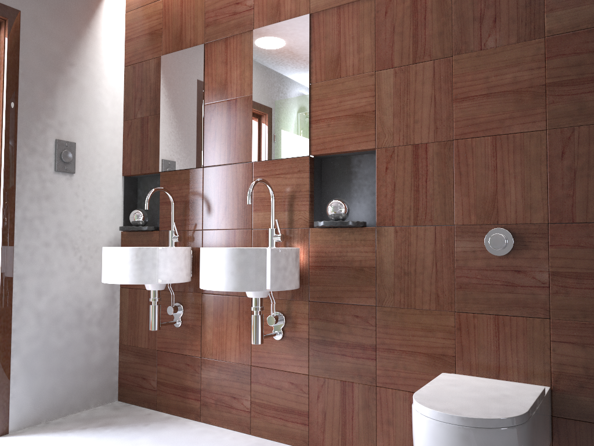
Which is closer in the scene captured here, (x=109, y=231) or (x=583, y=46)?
(x=583, y=46)

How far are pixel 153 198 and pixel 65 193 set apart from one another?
48cm

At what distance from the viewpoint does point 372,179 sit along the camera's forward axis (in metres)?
2.22

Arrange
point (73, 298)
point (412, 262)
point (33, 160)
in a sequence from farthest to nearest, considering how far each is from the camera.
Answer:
1. point (73, 298)
2. point (33, 160)
3. point (412, 262)

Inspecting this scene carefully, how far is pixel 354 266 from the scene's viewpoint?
2124 millimetres

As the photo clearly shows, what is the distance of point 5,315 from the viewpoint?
238 centimetres

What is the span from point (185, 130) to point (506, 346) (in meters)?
1.82

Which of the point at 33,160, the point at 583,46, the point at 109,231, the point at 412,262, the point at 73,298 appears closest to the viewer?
the point at 583,46

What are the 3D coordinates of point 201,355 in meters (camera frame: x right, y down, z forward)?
(-0.48, 0.66, 2.56)

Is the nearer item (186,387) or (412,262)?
(412,262)

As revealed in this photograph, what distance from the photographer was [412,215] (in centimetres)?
200

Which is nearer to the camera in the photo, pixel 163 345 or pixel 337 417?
pixel 337 417

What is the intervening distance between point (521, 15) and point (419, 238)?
2.84 ft

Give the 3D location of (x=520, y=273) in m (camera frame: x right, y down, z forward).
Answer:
(0.77, 0.17, 1.77)

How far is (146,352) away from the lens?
110 inches

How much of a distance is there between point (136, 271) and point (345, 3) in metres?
1.48

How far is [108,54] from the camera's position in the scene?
9.48 ft

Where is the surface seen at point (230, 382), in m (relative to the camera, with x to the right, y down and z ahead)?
(-0.32, 0.76, 2.46)

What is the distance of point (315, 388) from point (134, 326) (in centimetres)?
118

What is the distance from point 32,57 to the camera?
252 cm

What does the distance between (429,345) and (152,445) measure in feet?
4.21

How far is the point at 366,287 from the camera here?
209 cm

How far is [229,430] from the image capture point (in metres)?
2.45
